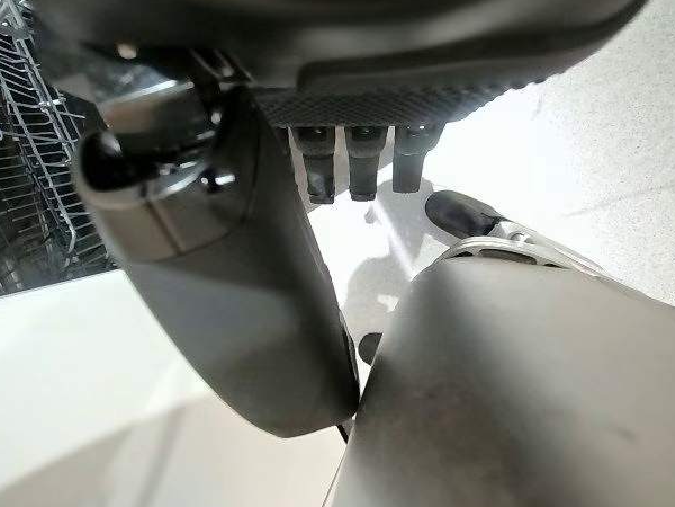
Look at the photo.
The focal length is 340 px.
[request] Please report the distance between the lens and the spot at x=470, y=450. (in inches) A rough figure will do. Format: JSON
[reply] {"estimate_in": 2}
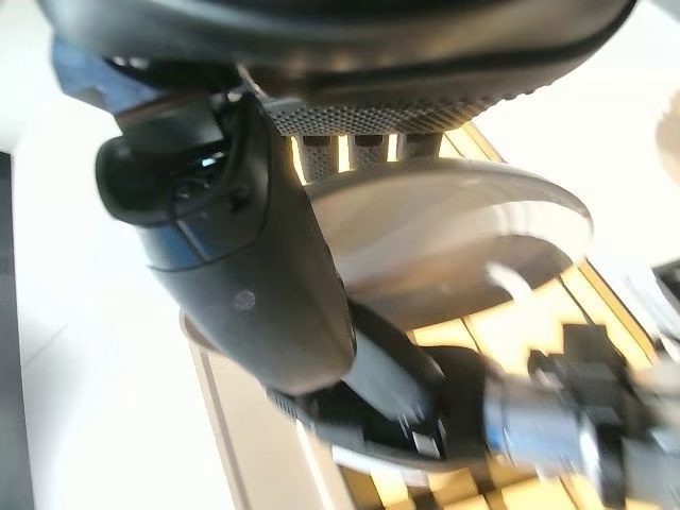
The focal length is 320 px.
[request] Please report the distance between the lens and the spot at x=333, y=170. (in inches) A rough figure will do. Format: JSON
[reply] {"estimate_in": 5}
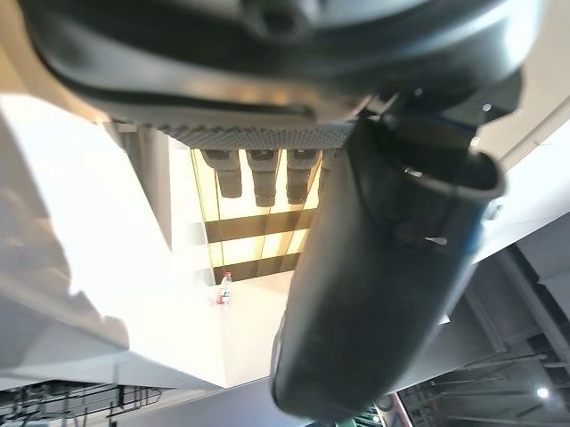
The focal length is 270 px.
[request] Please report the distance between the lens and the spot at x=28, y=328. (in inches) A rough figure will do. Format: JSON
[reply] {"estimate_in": 3}
